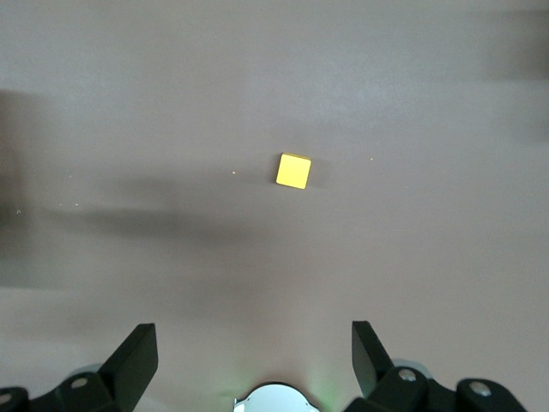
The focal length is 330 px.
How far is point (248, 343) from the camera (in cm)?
69.4
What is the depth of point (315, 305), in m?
0.661
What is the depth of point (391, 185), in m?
0.592
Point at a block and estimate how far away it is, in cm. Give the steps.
Position in the image: (294, 169)
Endpoints: (277, 167), (309, 174)
Span in the image = √((309 - 277)² + (174 - 167)²) = 33 px
Physical span ≈ 5.4 cm
Distance from the camera = focal length · physical span / span in the image = 330 · 5.4 / 33 = 54.0 cm
